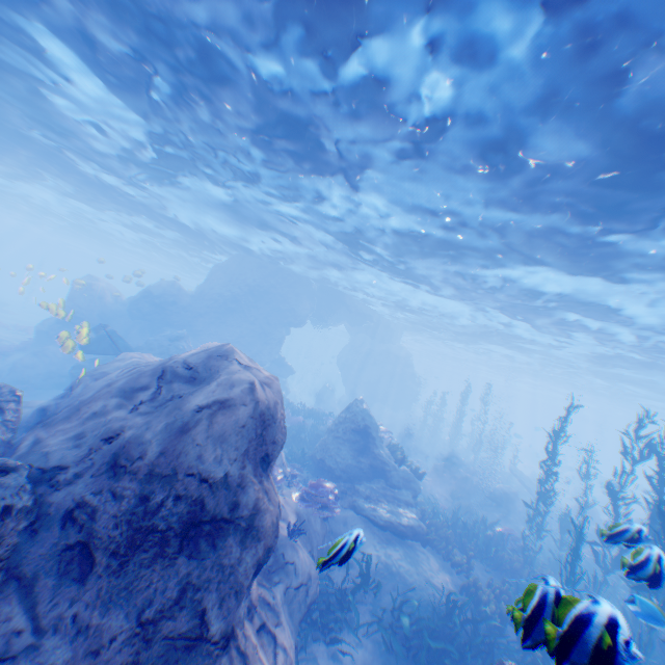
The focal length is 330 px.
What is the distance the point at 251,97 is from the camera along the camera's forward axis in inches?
384

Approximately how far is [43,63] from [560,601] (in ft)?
59.7

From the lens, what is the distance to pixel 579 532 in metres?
9.48

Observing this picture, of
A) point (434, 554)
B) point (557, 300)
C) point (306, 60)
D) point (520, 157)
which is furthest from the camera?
point (557, 300)

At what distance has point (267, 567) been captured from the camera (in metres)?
7.19

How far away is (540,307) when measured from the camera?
63.9ft

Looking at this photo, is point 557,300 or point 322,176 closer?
point 322,176

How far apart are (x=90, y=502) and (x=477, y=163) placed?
11416 millimetres

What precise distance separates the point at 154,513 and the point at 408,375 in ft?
118

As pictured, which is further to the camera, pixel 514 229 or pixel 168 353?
pixel 168 353

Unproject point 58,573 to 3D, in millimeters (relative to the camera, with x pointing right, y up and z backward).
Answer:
(-3173, -2788, -3854)

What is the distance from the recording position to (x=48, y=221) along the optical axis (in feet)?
149

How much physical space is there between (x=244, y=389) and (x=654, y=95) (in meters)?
9.42

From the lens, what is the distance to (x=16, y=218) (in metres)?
52.6

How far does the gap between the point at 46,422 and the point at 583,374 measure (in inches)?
1713

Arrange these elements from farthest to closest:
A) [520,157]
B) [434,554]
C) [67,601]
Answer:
[434,554] → [520,157] → [67,601]

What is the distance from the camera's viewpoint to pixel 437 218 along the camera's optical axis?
523 inches

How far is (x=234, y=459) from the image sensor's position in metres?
4.95

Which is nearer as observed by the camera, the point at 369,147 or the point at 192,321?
the point at 369,147

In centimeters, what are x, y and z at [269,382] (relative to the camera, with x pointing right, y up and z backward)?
(-120, -96, -636)

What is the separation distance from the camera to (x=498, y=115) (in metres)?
7.86

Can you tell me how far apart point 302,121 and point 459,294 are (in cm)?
1542

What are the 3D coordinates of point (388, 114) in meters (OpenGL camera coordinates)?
(1.48, 5.79, -8.84)
